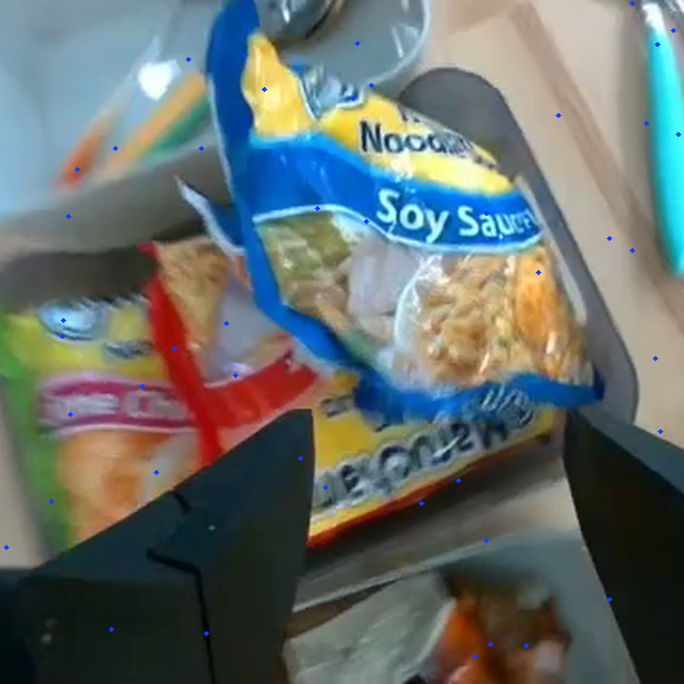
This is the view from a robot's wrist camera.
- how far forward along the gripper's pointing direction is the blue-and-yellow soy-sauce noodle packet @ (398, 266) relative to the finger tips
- Around 2.0 inches.
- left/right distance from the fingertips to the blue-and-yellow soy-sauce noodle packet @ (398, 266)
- 0.4 inches to the left.
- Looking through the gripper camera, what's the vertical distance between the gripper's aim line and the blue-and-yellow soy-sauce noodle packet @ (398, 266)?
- 0.7 inches up.
